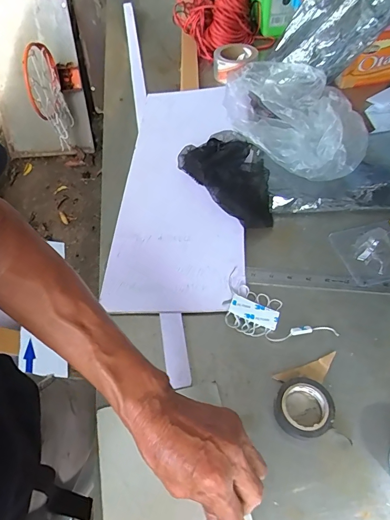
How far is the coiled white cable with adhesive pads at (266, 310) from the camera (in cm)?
46.9
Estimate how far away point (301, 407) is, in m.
0.389
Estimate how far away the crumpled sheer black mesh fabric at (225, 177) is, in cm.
61.4
